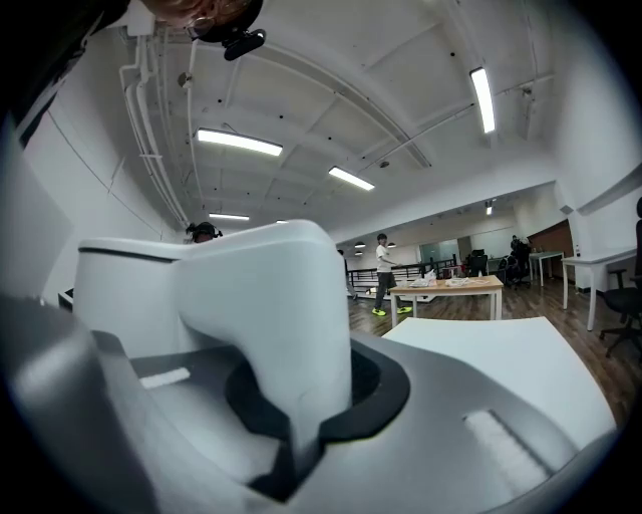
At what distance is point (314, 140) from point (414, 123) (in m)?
1.823

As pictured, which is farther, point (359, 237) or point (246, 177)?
point (359, 237)

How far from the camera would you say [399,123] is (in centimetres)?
191.2

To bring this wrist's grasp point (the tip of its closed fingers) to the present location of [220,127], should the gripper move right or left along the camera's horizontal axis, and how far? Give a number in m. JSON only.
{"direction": "left", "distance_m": 1.744}

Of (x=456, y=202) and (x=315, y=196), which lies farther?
(x=315, y=196)

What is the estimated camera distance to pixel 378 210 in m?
4.254

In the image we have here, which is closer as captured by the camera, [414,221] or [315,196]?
[414,221]

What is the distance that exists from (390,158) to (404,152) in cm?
33.8

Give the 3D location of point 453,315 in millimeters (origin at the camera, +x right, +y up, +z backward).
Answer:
(2122, -1013, -1932)

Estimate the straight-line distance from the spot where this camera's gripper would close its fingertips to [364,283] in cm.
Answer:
542.6

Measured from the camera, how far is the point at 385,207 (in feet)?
13.347

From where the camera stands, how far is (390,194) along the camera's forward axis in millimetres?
3897

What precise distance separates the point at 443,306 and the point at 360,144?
3657mm

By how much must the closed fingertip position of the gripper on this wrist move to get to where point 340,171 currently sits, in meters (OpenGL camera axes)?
(0.293, 1.470, -2.306)

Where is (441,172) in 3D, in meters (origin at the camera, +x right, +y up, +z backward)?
(2.721, 1.882, -2.736)

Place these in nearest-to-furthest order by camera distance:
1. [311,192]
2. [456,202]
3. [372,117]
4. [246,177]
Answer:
[372,117] → [456,202] → [246,177] → [311,192]

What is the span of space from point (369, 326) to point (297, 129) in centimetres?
354.8

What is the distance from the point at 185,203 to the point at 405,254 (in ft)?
25.610

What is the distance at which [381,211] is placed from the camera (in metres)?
4.176

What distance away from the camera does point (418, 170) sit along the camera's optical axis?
3175 millimetres

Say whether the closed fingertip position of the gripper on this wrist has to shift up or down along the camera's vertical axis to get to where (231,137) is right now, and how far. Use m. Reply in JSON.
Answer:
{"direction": "up", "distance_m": 1.480}

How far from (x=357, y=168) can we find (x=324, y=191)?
56.28 inches

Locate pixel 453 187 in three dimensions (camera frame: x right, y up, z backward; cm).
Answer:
(284.8, 145.7, -257.1)

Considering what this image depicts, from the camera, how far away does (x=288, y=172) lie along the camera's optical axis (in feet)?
11.403

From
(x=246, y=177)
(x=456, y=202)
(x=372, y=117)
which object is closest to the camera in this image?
(x=372, y=117)

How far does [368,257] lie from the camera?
18.614ft

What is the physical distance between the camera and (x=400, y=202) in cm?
367.9
